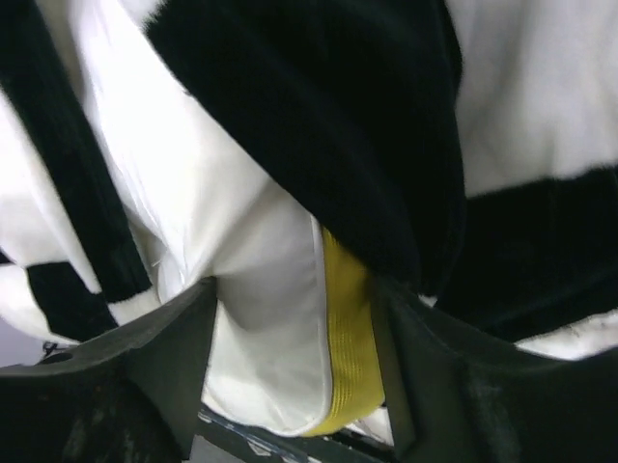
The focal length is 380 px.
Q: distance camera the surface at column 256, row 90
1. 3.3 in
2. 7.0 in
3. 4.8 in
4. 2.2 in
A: 3.
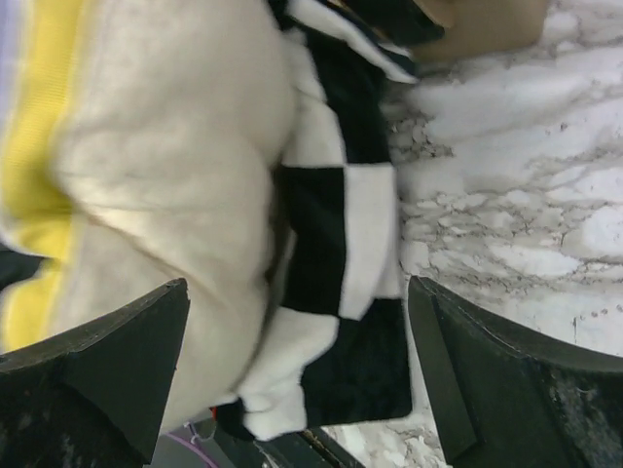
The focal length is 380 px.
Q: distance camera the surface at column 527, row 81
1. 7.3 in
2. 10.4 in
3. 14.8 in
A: 3.
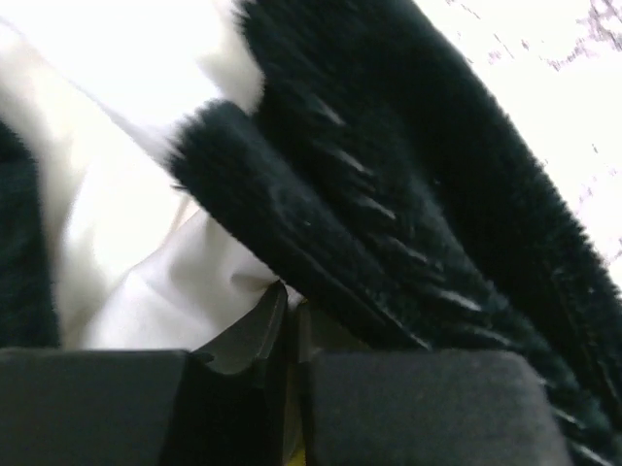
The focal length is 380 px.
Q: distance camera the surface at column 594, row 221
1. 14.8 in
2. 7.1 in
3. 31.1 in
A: 1.
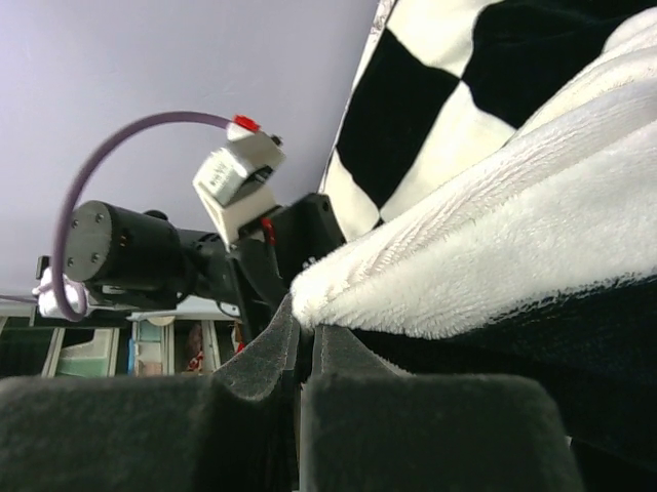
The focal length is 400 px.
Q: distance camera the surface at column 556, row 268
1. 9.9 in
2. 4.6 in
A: 2.
